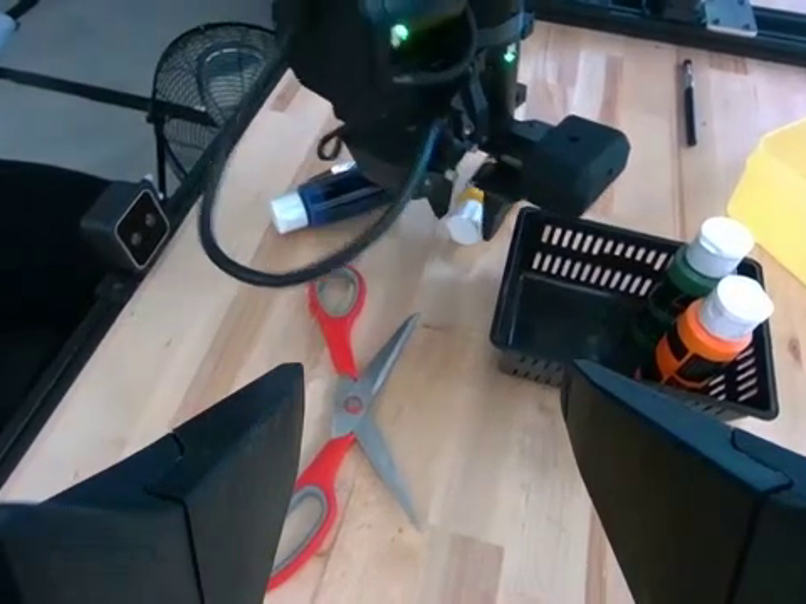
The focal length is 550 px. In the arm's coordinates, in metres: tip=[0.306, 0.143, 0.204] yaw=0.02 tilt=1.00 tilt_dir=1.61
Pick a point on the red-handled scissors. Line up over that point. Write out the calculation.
Red-handled scissors: at (355, 426)
Where the gripper would land: (426, 583)
Error right in the picture ≈ -0.039 m
Error up in the picture ≈ 0.082 m
Picture right, in the arm's axes = (cos(yaw), sin(yaw)) = (cos(0.02), sin(0.02)) = (1.000, 0.020)
Picture up, in the arm's axes = (-sin(yaw), cos(yaw)) = (-0.020, 1.000)
Move = error right * picture right + error up * picture up = -0.039 * (1.000, 0.020) + 0.082 * (-0.020, 1.000) = (-0.041, 0.081) m
New position = tip + move = (0.306, 0.143) + (-0.041, 0.081) = (0.265, 0.224) m
Distance to move = sqrt((-0.041)^2 + 0.081^2) = 0.091 m
Lined up to begin with (within 0.02 m)? 0.091 >= 0.02, so no
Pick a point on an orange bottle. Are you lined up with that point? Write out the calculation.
Orange bottle: at (709, 336)
Where the gripper would land: (426, 583)
Error right in the picture ≈ 0.147 m
Error up in the picture ≈ 0.101 m
Picture right, in the arm's axes = (cos(yaw), sin(yaw)) = (cos(0.02), sin(0.02)) = (1.000, 0.020)
Picture up, in the arm's axes = (-sin(yaw), cos(yaw)) = (-0.020, 1.000)
Move = error right * picture right + error up * picture up = 0.147 * (1.000, 0.020) + 0.101 * (-0.020, 1.000) = (0.145, 0.104) m
New position = tip + move = (0.306, 0.143) + (0.145, 0.104) = (0.451, 0.247) m
Distance to move = sqrt(0.145^2 + 0.104^2) = 0.178 m
Lined up (within 0.02 m)? 0.178 >= 0.02, so no
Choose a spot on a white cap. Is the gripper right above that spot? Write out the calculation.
White cap: at (739, 307)
Where the gripper would land: (426, 583)
Error right in the picture ≈ 0.153 m
Error up in the picture ≈ 0.103 m
Picture right, in the arm's axes = (cos(yaw), sin(yaw)) = (cos(0.02), sin(0.02)) = (1.000, 0.020)
Picture up, in the arm's axes = (-sin(yaw), cos(yaw)) = (-0.020, 1.000)
Move = error right * picture right + error up * picture up = 0.153 * (1.000, 0.020) + 0.103 * (-0.020, 1.000) = (0.151, 0.106) m
New position = tip + move = (0.306, 0.143) + (0.151, 0.106) = (0.457, 0.249) m
Distance to move = sqrt(0.151^2 + 0.106^2) = 0.184 m
Lined up (within 0.02 m)? 0.184 >= 0.02, so no
